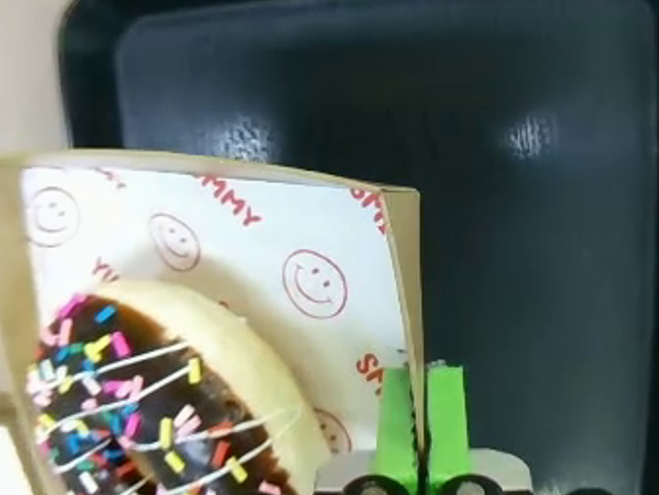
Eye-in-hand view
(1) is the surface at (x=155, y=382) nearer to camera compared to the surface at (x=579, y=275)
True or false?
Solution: True
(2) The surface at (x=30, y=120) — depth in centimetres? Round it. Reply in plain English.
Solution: 34 centimetres, roughly.
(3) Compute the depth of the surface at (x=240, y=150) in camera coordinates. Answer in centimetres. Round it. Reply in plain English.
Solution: 32 centimetres or so.
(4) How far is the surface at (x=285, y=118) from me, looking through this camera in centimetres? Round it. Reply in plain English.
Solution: I'd say 32 centimetres.
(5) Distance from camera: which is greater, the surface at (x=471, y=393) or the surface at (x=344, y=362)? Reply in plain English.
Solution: My answer is the surface at (x=471, y=393).
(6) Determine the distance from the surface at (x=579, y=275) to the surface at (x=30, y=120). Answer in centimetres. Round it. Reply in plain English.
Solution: The distance is about 28 centimetres.
